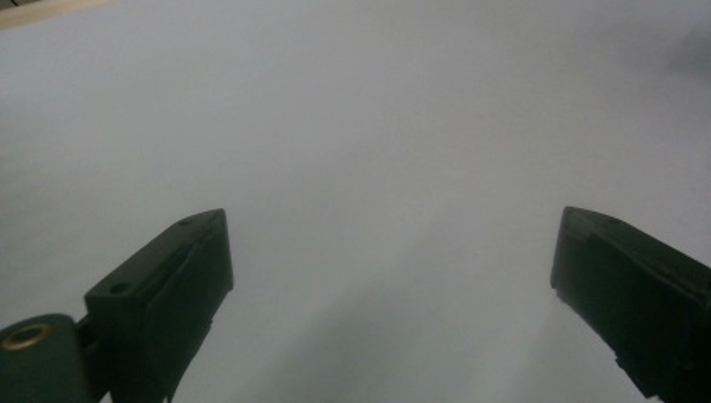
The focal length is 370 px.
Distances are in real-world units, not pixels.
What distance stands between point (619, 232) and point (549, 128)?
162 millimetres

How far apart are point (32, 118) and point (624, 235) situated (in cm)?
29.0

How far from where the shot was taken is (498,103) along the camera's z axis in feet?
0.768

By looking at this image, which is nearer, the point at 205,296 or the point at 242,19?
the point at 205,296

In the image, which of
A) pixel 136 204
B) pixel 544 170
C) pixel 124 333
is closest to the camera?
pixel 124 333

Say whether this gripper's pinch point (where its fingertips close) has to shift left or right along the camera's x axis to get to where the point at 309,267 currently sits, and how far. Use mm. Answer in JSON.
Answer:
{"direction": "left", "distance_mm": 30}

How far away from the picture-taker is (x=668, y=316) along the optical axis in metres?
0.064

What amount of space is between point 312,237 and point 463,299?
0.233ft

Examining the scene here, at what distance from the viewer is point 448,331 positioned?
142mm

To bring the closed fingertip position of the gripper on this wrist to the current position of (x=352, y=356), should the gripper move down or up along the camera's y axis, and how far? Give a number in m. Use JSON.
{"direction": "down", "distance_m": 0.050}

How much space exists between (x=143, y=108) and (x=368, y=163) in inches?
5.68

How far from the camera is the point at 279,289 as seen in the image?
152mm

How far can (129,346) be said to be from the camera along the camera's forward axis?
61 mm

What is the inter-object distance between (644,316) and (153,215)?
0.606ft

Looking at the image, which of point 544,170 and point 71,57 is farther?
point 71,57

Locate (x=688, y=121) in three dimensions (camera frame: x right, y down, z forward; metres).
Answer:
(0.209, -0.050, 0.228)

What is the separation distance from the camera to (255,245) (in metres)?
0.164

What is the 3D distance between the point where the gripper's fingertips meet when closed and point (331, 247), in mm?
57

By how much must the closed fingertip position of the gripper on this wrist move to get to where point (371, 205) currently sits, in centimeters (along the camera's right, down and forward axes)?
(-0.2, -0.5, 6.6)

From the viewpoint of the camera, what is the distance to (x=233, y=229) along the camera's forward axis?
170 millimetres

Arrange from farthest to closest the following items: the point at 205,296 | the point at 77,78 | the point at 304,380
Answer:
1. the point at 77,78
2. the point at 304,380
3. the point at 205,296

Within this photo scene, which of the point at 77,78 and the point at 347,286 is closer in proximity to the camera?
the point at 347,286

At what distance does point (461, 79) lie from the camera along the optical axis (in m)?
0.249

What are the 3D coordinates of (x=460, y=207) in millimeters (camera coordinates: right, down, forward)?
(52, 3, 181)

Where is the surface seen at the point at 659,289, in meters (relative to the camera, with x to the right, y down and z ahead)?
(0.055, 0.016, 0.065)

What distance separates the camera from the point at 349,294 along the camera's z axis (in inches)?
5.94

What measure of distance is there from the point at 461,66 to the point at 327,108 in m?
0.106
